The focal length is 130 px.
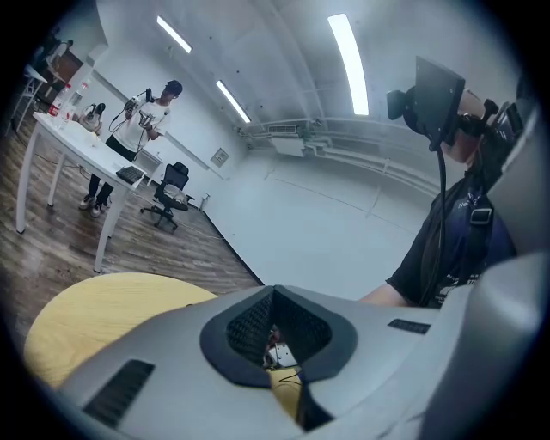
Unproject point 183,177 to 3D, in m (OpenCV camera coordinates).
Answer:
(-1.866, -0.832, 2.248)

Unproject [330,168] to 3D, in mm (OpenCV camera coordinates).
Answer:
(1266, -1165, 2754)

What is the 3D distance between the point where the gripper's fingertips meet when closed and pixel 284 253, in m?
2.490

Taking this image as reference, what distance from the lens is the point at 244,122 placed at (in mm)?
3544

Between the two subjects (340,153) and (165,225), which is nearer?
(165,225)

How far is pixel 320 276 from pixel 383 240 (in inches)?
47.87

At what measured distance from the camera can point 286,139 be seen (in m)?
2.824

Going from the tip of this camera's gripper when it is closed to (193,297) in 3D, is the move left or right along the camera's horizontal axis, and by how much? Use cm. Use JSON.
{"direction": "left", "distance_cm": 28.5}

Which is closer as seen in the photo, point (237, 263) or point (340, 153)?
point (340, 153)

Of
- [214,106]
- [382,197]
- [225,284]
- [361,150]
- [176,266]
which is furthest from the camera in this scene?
[214,106]

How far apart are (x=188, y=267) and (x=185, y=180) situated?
179.6cm

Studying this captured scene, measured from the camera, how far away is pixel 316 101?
2003 millimetres

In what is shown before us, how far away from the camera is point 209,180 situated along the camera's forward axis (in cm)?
430.4

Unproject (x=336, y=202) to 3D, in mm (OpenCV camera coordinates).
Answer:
(1193, -314, 2395)

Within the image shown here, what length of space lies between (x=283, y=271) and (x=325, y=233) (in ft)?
3.533

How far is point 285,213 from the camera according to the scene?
2.848 m

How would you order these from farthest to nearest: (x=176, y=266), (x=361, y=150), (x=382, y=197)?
(x=361, y=150) → (x=382, y=197) → (x=176, y=266)

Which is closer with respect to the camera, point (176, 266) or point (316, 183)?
point (176, 266)

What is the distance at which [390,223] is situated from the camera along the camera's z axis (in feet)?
5.858

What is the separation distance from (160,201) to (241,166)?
3.278 m

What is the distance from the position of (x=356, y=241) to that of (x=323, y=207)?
35.02 inches

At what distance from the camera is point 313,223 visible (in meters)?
2.465

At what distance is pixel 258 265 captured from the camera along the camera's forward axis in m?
2.662

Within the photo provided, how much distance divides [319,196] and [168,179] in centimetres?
300.9

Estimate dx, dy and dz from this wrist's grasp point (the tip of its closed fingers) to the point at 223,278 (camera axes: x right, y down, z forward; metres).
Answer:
(-0.829, 0.897, 1.767)

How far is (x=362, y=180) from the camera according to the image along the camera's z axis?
2294 mm

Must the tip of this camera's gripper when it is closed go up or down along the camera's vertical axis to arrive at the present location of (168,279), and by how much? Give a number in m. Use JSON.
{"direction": "down", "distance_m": 0.154}
